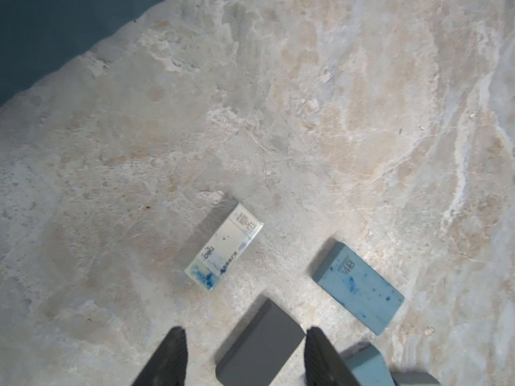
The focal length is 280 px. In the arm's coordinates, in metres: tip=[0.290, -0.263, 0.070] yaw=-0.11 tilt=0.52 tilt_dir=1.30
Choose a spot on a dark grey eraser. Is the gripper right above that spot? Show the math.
Dark grey eraser: pixel (260, 352)
Where the gripper would land: (238, 282)
Error right in the image ≈ 0.010 m
Error up in the image ≈ -0.031 m
Image right, in the arm's axes = (cos(yaw), sin(yaw)) = (cos(-0.11), sin(-0.11)) = (0.994, -0.110)
Image up, in the arm's axes = (-sin(yaw), cos(yaw)) = (0.110, 0.994)
Move = error right × image right + error up × image up = 0.010 × (0.994, -0.110) + (-0.031) × (0.110, 0.994) = (0.007, -0.032) m
Target = tip + move = (0.290, -0.263) + (0.007, -0.032) = (0.297, -0.295) m
Length of the move = √(0.007² + (-0.032)²) = 0.033 m
Lined up (within 0.02 m)? 0.033 ≥ 0.02, so no
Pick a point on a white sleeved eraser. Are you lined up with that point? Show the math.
White sleeved eraser: pixel (223, 247)
Where the gripper would land: (238, 282)
Error right in the image ≈ -0.008 m
Error up in the image ≈ 0.020 m
Image right, in the arm's axes = (cos(yaw), sin(yaw)) = (cos(-0.11), sin(-0.11)) = (0.994, -0.110)
Image up, in the arm's axes = (-sin(yaw), cos(yaw)) = (0.110, 0.994)
Move = error right × image right + error up × image up = -0.008 × (0.994, -0.110) + 0.020 × (0.110, 0.994) = (-0.006, 0.021) m
Target = tip + move = (0.290, -0.263) + (-0.006, 0.021) = (0.284, -0.242) m
Length of the move = √((-0.006)² + 0.021²) = 0.022 m
Lined up (within 0.02 m)? 0.022 ≥ 0.02, so no
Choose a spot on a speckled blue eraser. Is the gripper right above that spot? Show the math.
Speckled blue eraser: pixel (358, 287)
Where the gripper would land: (238, 282)
Error right in the image ≈ 0.063 m
Error up in the image ≈ -0.002 m
Image right, in the arm's axes = (cos(yaw), sin(yaw)) = (cos(-0.11), sin(-0.11)) = (0.994, -0.110)
Image up, in the arm's axes = (-sin(yaw), cos(yaw)) = (0.110, 0.994)
Move = error right × image right + error up × image up = 0.063 × (0.994, -0.110) + (-0.002) × (0.110, 0.994) = (0.062, -0.009) m
Target = tip + move = (0.290, -0.263) + (0.062, -0.009) = (0.352, -0.272) m
Length of the move = √(0.062² + (-0.009)²) = 0.063 m
Lined up (within 0.02 m)? 0.063 ≥ 0.02, so no
